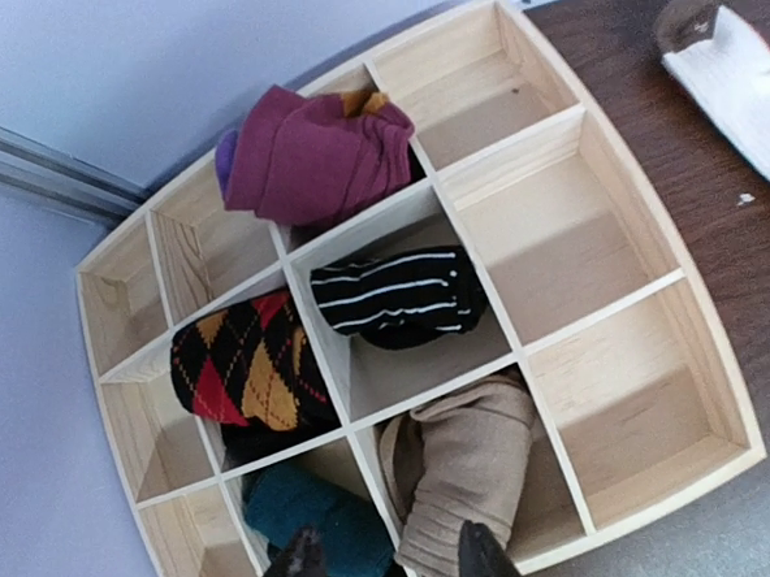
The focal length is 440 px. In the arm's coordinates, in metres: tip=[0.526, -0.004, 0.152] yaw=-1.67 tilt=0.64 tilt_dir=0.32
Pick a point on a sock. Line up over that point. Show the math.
Sock: pixel (717, 56)
Where the gripper would land: (456, 469)
Offset right in the image ~ 0.167 m
Offset up in the image ~ 0.213 m
Image right, in the arm's axes = (cos(yaw), sin(yaw)) = (cos(-1.67), sin(-1.67)) = (-0.099, -0.995)
Image up, in the arm's axes = (-sin(yaw), cos(yaw)) = (0.995, -0.099)
Move = offset right * image right + offset up * image up = 0.167 * (-0.099, -0.995) + 0.213 * (0.995, -0.099) = (0.195, -0.187) m
Goal = tip + move = (0.526, -0.004) + (0.195, -0.187) = (0.721, -0.191) m
Length of the move = sqrt(0.195**2 + (-0.187)**2) = 0.270 m
Lined up to begin with (within 0.02 m)? 0.270 >= 0.02, so no
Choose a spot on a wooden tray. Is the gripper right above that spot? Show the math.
Wooden tray: pixel (604, 316)
Where the gripper would land: (456, 469)
Offset right in the image ~ 0.064 m
Offset up in the image ~ 0.063 m
Image right, in the arm's axes = (cos(yaw), sin(yaw)) = (cos(-1.67), sin(-1.67)) = (-0.099, -0.995)
Image up, in the arm's axes = (-sin(yaw), cos(yaw)) = (0.995, -0.099)
Move = offset right * image right + offset up * image up = 0.064 * (-0.099, -0.995) + 0.063 * (0.995, -0.099) = (0.056, -0.070) m
Goal = tip + move = (0.526, -0.004) + (0.056, -0.070) = (0.582, -0.074) m
Length of the move = sqrt(0.056**2 + (-0.070)**2) = 0.090 m
Lined up (within 0.02 m)? 0.090 >= 0.02, so no
